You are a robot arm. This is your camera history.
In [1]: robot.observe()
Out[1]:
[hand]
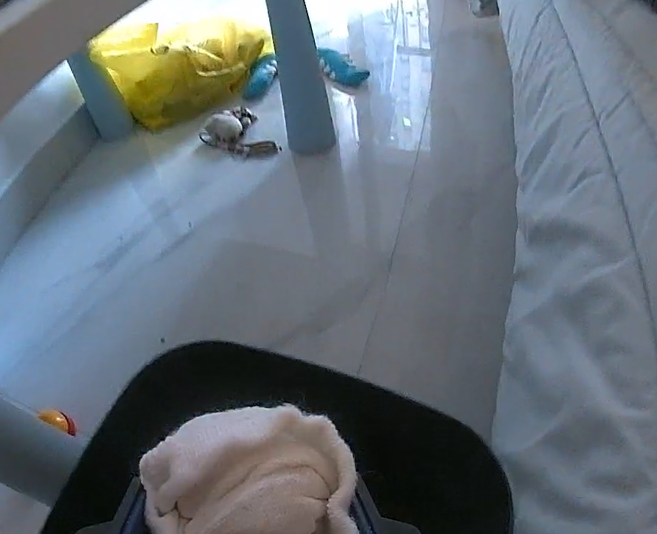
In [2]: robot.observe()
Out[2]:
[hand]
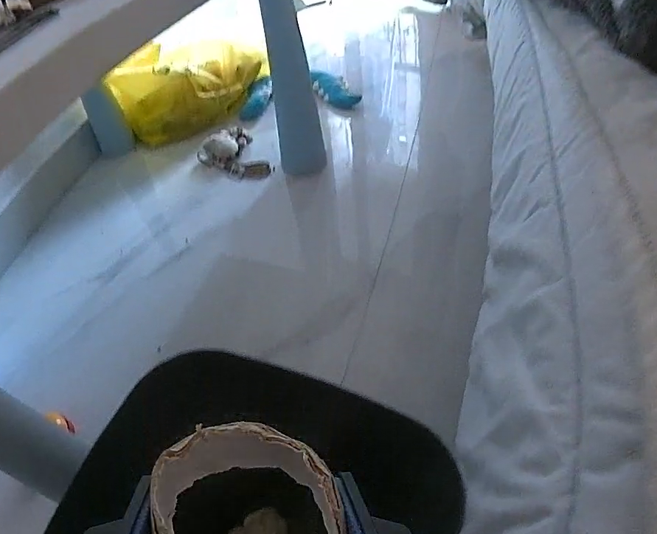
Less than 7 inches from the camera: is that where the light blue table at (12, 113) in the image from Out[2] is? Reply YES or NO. NO
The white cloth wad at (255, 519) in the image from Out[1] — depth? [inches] About 3.3 inches from the camera.
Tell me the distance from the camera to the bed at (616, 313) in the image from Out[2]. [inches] It's roughly 5.6 inches from the lens.
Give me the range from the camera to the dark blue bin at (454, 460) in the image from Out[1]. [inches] It's roughly 7.9 inches from the lens.
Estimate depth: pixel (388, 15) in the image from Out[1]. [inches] I'd say 48.7 inches.
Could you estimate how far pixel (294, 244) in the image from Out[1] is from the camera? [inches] The depth is 26.3 inches.
